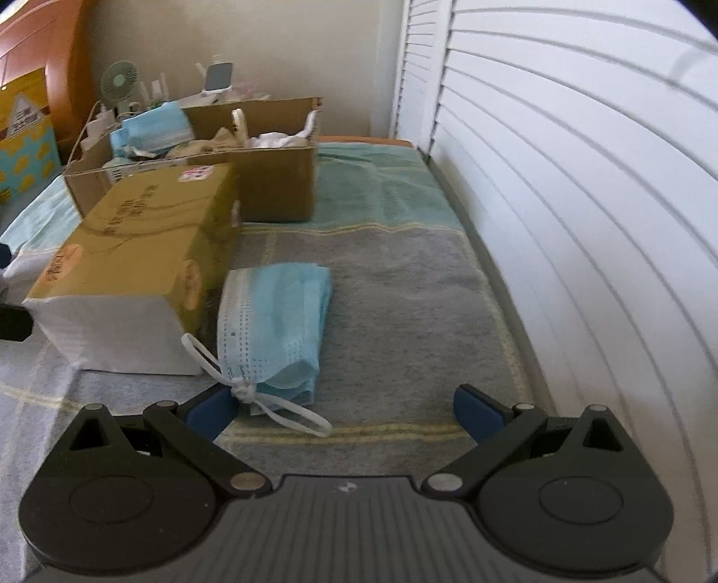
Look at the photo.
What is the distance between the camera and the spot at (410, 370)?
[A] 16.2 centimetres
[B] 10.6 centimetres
[A]
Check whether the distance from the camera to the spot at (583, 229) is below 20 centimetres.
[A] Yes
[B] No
[A]
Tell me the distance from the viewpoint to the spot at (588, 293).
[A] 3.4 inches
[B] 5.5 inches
[B]
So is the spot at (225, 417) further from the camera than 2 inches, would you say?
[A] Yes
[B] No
[A]
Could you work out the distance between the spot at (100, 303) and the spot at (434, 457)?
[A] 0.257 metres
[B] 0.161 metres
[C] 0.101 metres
[B]
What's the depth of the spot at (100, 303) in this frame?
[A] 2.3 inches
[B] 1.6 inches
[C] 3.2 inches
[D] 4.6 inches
[D]
